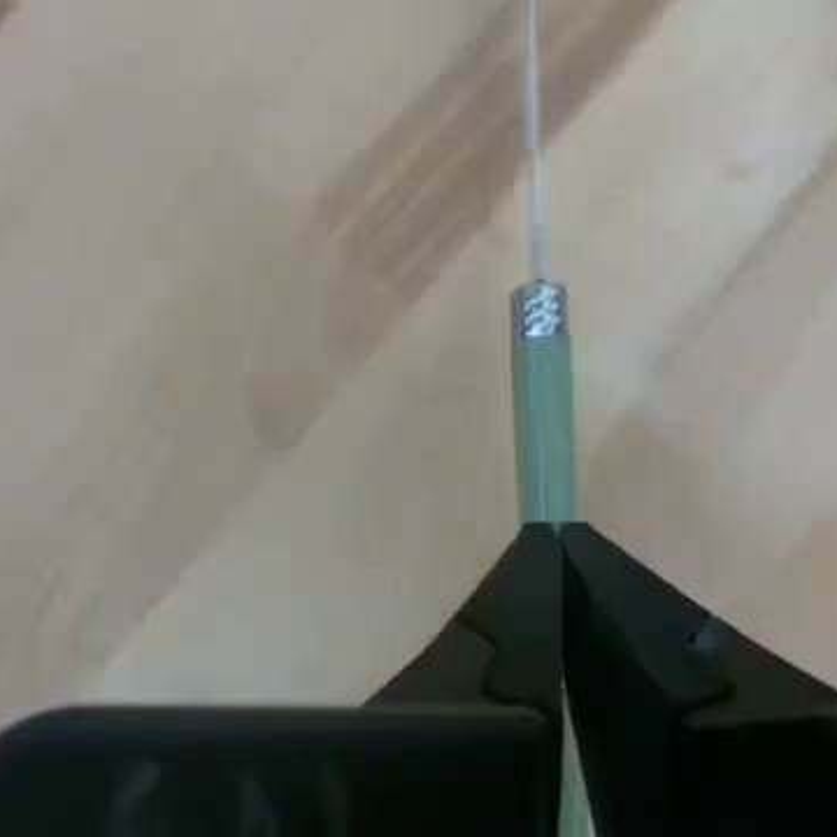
Query: Tell me how much farther the gripper must advance to line up with the pale green handle seen at 540,431.
a: 4.3 cm
b: 6.9 cm
Result: a
